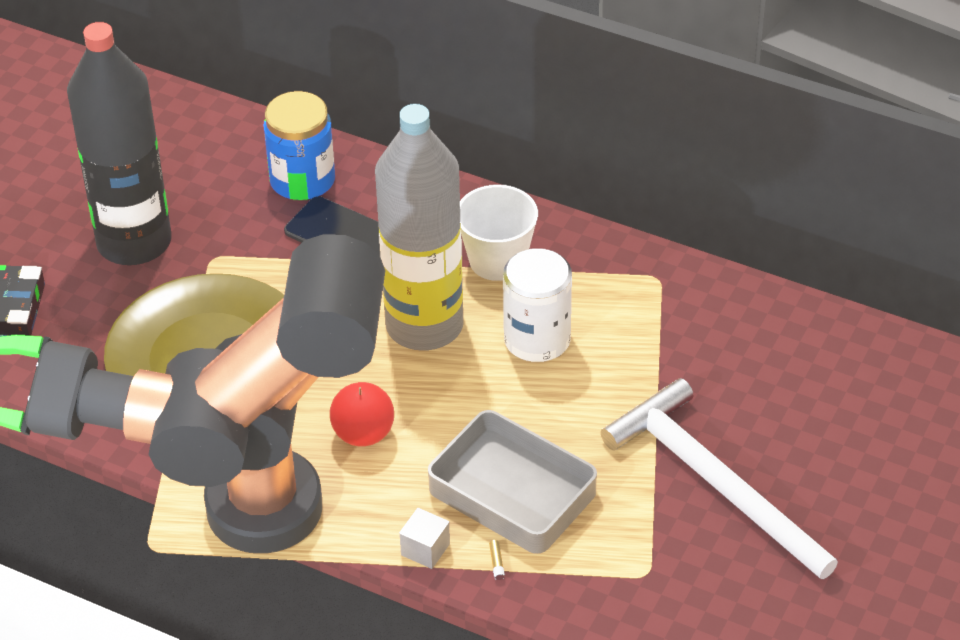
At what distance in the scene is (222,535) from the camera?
2415 mm

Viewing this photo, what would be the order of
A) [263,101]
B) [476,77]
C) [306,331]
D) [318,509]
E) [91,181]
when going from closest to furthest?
[306,331], [318,509], [91,181], [476,77], [263,101]

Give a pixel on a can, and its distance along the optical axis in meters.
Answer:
(537, 305), 2.521 meters

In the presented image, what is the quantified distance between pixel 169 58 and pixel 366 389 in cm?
83.9

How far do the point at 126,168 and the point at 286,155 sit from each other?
20.6 cm

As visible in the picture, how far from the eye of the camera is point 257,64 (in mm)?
3074

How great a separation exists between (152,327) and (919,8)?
148.3cm

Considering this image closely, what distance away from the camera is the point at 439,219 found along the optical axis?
246.8cm

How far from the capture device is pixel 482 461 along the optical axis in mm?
2493

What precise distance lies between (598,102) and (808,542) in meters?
0.688

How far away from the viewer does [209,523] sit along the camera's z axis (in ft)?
7.981

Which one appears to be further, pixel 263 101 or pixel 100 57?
pixel 263 101

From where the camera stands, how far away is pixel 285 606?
136.94 inches

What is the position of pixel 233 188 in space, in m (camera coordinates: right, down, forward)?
(-0.292, -0.156, 2.790)

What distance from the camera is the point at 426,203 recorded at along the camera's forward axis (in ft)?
8.017

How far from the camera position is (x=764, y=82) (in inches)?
105.85

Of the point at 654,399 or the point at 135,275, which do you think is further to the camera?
the point at 135,275

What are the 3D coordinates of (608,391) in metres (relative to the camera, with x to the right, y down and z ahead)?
(0.140, 0.078, 2.562)
